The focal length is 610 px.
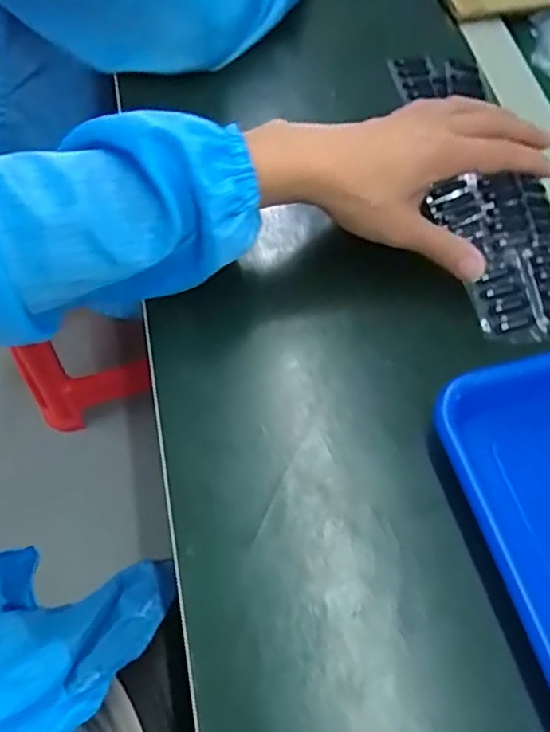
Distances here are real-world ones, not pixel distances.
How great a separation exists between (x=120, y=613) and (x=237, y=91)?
43.7 centimetres

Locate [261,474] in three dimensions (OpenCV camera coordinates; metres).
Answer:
(-0.008, 0.063, 0.349)

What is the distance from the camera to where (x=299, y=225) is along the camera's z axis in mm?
447

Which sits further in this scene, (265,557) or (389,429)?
(389,429)

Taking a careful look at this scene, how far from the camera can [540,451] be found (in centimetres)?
34.2

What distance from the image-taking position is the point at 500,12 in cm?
56.8

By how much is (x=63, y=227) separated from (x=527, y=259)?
295 millimetres

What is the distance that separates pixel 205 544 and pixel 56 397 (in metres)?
0.856

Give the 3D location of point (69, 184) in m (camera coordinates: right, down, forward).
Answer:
(-0.109, -0.096, 0.342)

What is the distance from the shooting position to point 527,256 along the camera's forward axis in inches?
16.50

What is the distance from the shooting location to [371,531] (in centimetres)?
33.2

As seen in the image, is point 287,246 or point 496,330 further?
point 287,246

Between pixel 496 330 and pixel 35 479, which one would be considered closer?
pixel 496 330

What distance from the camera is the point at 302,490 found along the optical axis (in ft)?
1.127

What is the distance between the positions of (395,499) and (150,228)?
0.681 feet

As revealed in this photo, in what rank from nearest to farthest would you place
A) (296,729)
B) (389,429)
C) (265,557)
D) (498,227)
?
(296,729) < (265,557) < (389,429) < (498,227)

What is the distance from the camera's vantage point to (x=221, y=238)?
358 mm

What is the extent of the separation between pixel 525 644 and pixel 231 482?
0.182 metres

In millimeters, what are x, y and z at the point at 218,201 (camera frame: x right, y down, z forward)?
(-30, -87, 338)

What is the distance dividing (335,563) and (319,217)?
0.805 feet

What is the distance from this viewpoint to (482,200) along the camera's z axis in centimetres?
44.3

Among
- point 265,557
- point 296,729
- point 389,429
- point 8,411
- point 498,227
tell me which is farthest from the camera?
point 8,411

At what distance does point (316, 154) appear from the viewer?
1.219ft
